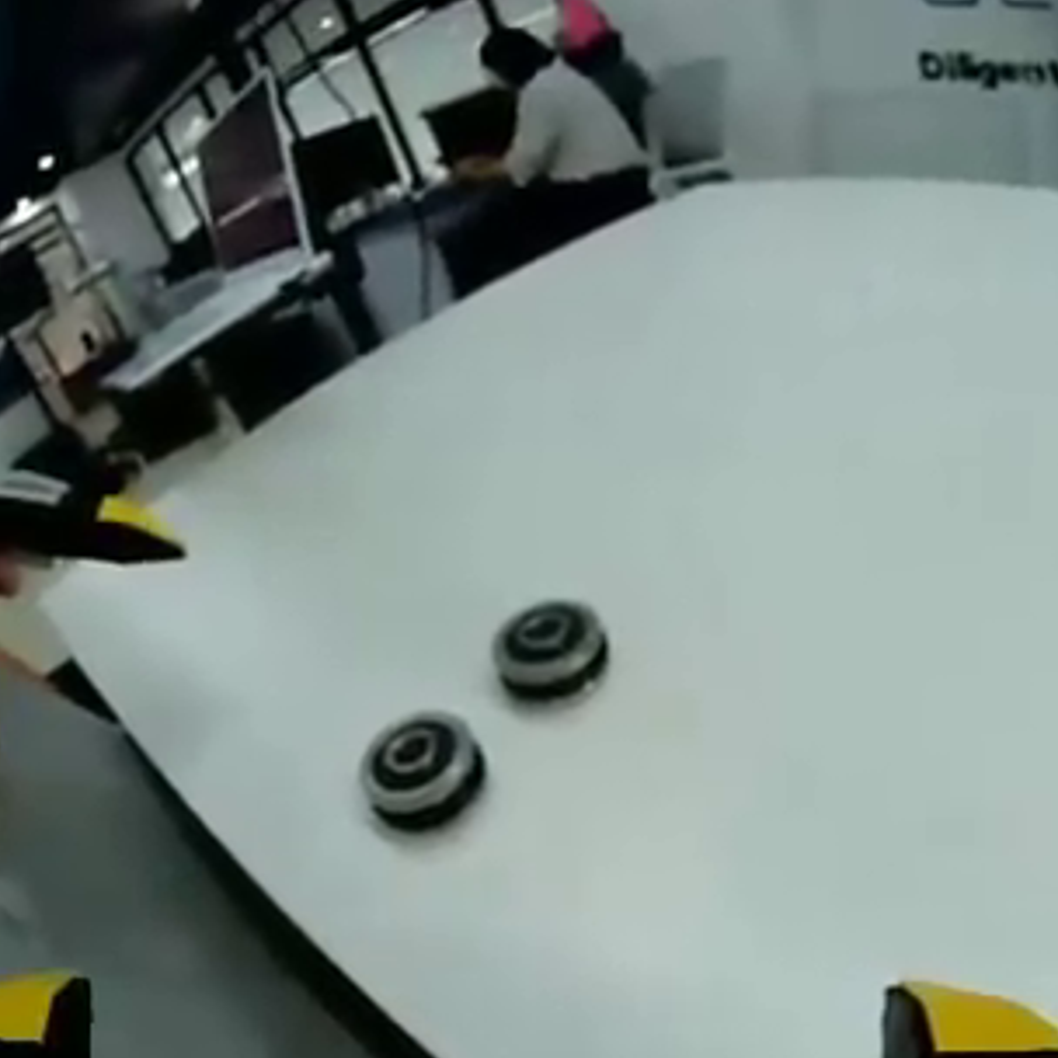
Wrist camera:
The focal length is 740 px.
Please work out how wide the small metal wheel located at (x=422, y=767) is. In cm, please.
4.2cm
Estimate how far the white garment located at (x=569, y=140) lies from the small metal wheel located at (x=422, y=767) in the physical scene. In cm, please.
It's about 216.0cm.
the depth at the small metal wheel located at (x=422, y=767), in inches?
Looks like 9.4in.
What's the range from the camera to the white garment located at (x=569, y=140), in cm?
Looks like 180.5cm.
